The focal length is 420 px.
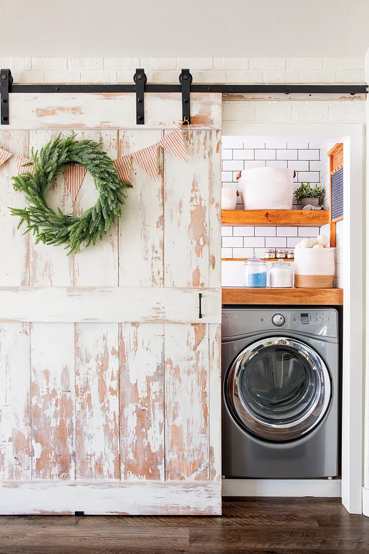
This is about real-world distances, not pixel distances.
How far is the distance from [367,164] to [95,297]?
151cm

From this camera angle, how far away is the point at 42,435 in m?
2.07

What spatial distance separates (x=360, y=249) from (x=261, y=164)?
1026 mm

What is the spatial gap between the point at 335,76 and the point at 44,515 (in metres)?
2.62

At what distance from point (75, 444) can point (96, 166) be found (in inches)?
53.3

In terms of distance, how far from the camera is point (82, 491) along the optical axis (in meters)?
2.05

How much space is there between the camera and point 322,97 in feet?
6.97

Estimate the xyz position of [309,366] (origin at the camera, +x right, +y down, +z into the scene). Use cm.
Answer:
(66, 47, 224)

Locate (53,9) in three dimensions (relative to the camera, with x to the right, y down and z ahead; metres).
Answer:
(-0.55, -1.12, 1.77)

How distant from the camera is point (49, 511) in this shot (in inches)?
81.1

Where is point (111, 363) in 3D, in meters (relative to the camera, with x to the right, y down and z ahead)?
(-0.36, 0.42, 2.07)

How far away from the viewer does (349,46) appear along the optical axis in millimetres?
2033

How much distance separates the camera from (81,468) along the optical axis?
207cm

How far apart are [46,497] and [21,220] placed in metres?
1.35

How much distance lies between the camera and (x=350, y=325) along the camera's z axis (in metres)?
2.12

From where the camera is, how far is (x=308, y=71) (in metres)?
2.13

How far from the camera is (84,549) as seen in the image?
1.80m

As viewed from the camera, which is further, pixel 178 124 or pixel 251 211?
pixel 251 211

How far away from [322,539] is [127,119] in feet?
7.00

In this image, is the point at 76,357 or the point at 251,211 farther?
the point at 251,211
